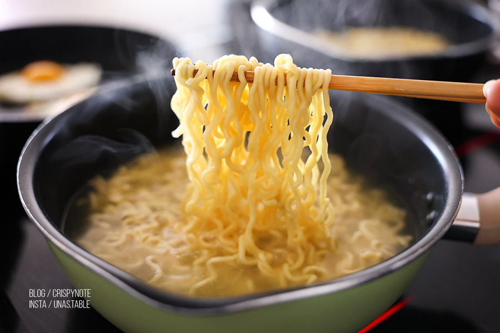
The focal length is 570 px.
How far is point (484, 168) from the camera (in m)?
0.38
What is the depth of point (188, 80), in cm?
25.8
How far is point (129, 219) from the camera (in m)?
0.31
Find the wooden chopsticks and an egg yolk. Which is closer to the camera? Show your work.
Wooden chopsticks: at (399, 87), depth ~ 24.9 cm
Egg yolk: at (43, 71), depth ~ 46.3 cm
Compare the depths: 24.9 < 46.3
Closer: wooden chopsticks
